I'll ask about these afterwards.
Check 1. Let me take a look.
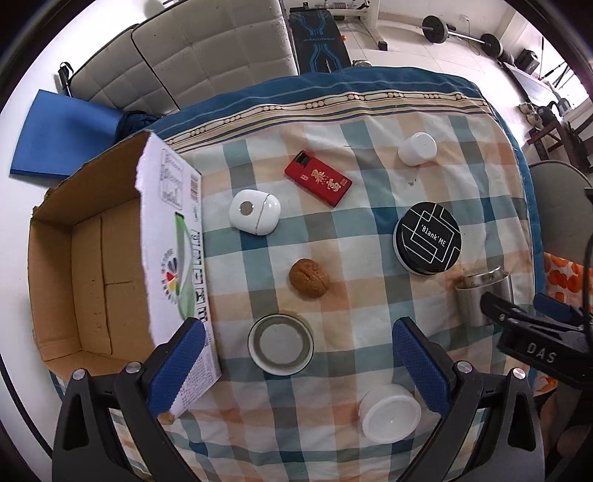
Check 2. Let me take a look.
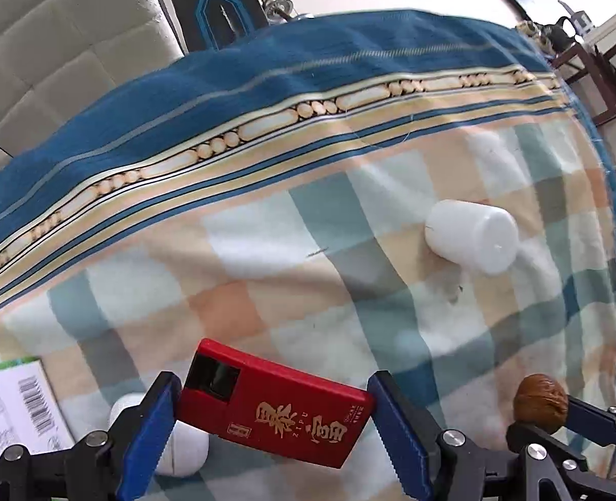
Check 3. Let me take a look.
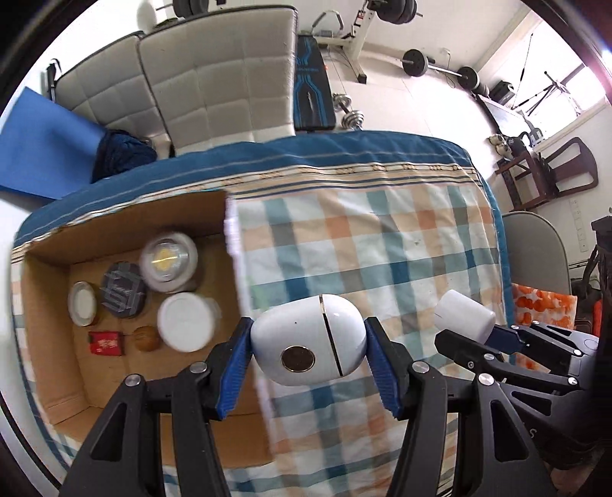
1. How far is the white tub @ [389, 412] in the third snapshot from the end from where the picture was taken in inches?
7.1
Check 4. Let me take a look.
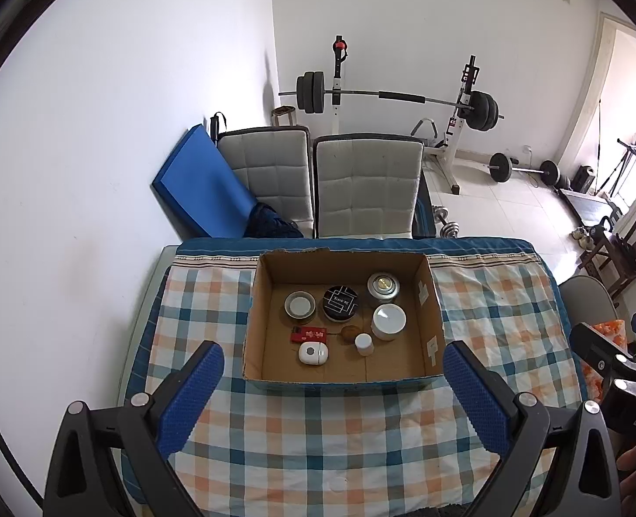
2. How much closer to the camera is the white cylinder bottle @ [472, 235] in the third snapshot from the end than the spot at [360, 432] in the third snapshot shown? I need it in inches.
5.5
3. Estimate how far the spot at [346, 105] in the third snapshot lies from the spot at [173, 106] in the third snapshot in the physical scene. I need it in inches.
41.4
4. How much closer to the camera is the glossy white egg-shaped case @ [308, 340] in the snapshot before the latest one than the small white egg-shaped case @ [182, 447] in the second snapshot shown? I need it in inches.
1.0
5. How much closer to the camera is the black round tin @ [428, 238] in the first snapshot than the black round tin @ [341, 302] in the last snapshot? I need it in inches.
13.6
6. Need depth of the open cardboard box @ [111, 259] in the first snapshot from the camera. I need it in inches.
10.2
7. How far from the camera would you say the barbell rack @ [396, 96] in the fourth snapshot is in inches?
62.2
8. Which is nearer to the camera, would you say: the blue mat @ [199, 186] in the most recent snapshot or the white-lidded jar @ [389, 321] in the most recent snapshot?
white-lidded jar
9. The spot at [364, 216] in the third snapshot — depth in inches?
12.3
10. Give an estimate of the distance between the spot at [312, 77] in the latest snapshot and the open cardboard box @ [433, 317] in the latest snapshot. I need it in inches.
67.0
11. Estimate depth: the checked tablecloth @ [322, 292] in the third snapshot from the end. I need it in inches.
5.8
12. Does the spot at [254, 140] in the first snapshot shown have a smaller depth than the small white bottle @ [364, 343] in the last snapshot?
yes
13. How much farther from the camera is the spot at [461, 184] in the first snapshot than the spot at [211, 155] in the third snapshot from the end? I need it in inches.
2.6
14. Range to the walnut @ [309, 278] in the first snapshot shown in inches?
8.3
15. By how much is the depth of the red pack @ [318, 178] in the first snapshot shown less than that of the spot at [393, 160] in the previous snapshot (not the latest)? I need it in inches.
3.3
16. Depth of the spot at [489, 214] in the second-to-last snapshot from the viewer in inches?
12.6
